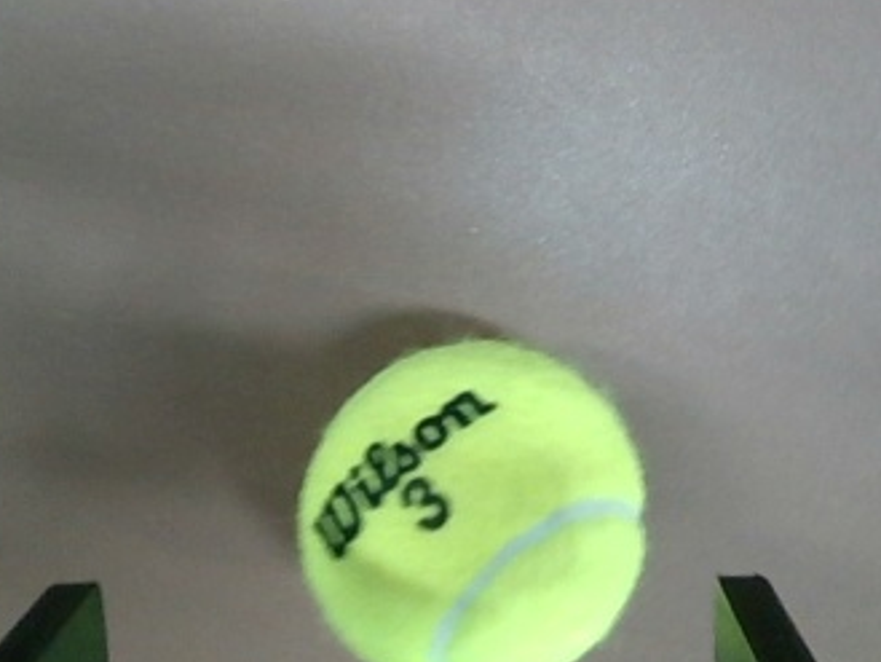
[request] Is my end effector aligned on the tennis ball at pixel <469, 537> inside 0.02 m? (yes/no)
[reply] Yes.
[request] What's the approach distance from the fingertips to the tennis ball at pixel <469, 537>? Reply in plain English.
[reply] About 0.019 m.
